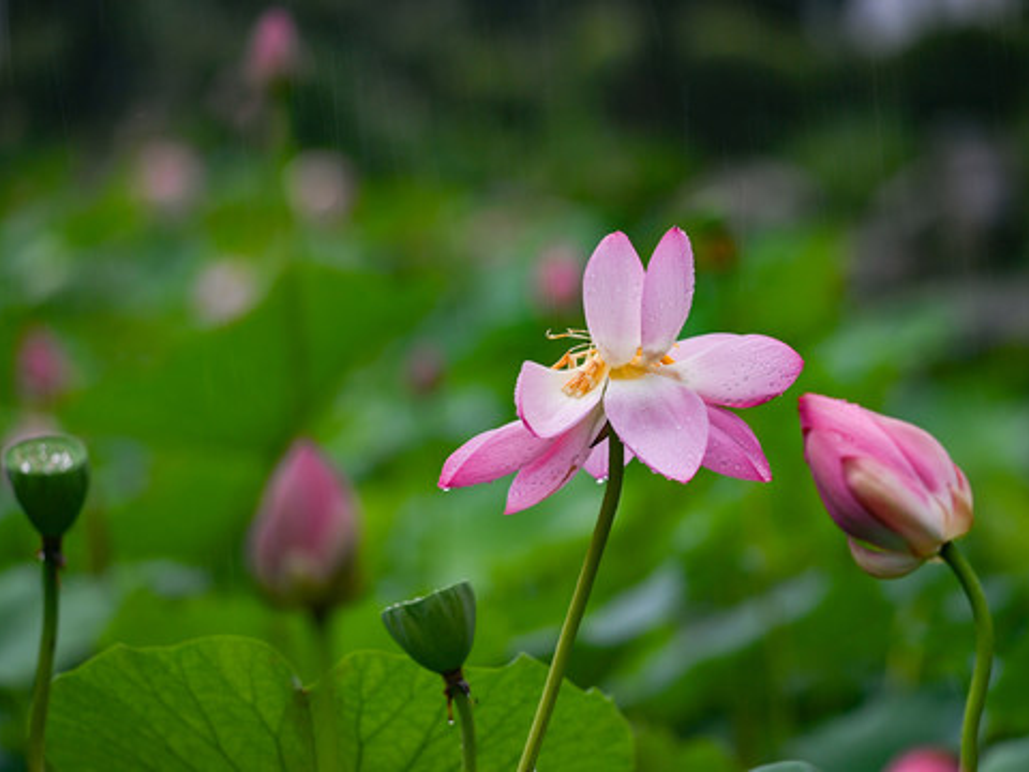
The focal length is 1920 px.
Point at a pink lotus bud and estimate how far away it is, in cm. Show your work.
Pixel: (884, 485)
Edges: (804, 395), (940, 547)
Apparent size = sqrt((940 - 804)^2 + (547 - 395)^2) = 204 px
Physical size: about 10.6 cm
Depth = focal length * physical size / apparent size = 1920 * 10.6 / 204 = 99.8 cm
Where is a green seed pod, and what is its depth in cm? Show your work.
Pixel: (48, 481)
Edges: (41, 438), (58, 537)
Apparent size = sqrt((58 - 41)^2 + (537 - 438)^2) = 100 px
Physical size: about 5.2 cm
Depth = focal length * physical size / apparent size = 1920 * 5.2 / 100 = 99.8 cm
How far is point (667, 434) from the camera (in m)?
0.944
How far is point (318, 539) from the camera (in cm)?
111.5
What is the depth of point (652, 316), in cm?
98.7
